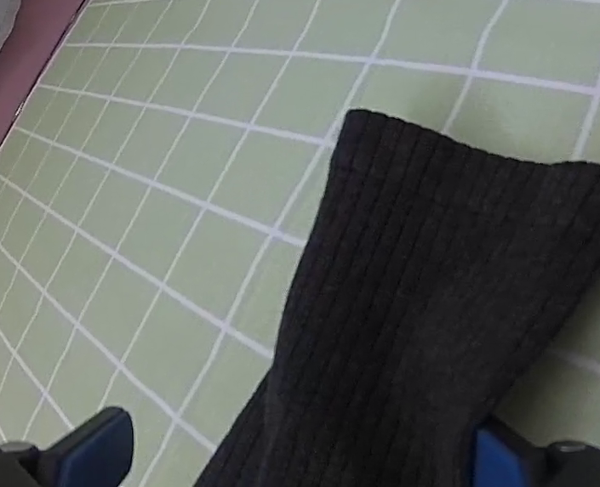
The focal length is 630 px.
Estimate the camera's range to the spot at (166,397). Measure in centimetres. That's 23 cm.
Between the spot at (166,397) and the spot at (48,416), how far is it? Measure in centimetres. My estimate is 8 cm.
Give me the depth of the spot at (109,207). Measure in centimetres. I'd say 31 cm.
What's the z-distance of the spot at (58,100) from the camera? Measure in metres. Looks like 0.42 m.
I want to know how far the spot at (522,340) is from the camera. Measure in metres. Around 0.14 m.
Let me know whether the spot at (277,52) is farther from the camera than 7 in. Yes.
